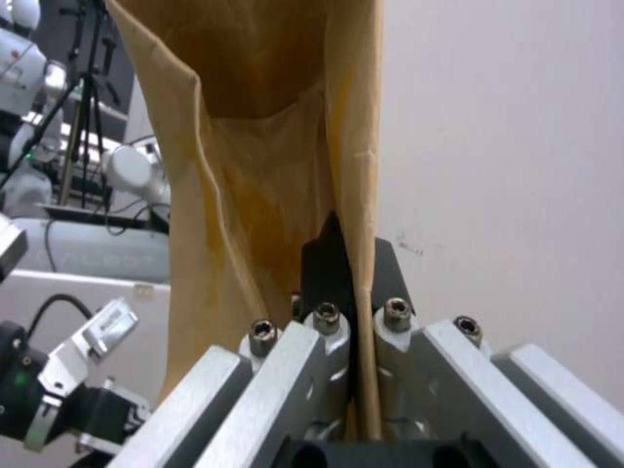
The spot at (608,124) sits 83 centimetres from the camera.
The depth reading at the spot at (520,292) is 94 centimetres.
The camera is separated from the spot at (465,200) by 110 centimetres.
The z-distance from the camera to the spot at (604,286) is 80 centimetres.
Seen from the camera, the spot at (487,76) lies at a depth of 108 centimetres.
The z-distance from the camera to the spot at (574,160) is 87 centimetres.
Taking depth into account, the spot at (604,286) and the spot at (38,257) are 156 centimetres apart.
